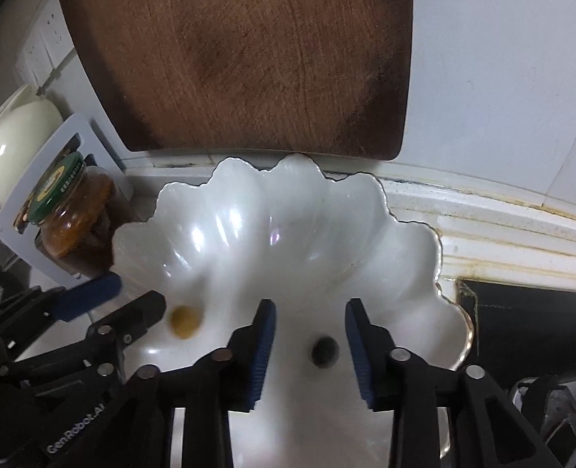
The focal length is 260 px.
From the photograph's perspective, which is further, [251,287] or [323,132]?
[251,287]

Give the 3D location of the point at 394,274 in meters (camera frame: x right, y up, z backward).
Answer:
(0.075, -0.029, -0.171)

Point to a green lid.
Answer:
(57, 189)

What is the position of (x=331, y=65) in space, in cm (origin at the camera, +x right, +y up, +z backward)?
(2.1, 8.8, -11.3)

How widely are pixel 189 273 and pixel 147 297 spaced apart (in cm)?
10.5

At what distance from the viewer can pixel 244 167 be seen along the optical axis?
220 millimetres

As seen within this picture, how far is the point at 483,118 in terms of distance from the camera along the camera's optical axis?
0.127 meters

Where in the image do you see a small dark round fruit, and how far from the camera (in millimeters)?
(325, 351), 176 millimeters

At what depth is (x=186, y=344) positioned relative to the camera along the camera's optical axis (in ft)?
0.653

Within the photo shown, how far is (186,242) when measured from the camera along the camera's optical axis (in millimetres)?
230

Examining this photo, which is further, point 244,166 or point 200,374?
point 244,166

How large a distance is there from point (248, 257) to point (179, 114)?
13.8 cm

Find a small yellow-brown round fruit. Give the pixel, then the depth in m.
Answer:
(186, 321), 0.200 m

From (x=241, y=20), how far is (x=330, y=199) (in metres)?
0.147

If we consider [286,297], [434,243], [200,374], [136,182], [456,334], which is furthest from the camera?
[136,182]

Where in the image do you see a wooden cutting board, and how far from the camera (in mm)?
(244, 53), 121 mm

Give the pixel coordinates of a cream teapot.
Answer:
[18,133]

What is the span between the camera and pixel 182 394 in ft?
0.219

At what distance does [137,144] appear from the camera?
22.2 centimetres

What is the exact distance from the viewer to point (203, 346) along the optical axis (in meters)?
0.196

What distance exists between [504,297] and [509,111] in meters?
0.154

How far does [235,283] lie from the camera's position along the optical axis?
0.222 m

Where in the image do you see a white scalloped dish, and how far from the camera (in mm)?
(244,171), 220 mm
